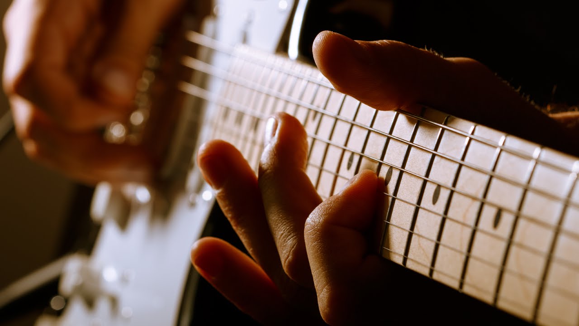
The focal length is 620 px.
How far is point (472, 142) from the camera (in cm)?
18.2
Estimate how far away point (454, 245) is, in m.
0.182
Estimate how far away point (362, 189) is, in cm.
19.8
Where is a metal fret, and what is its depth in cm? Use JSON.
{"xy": [514, 225], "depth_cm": 17.1}
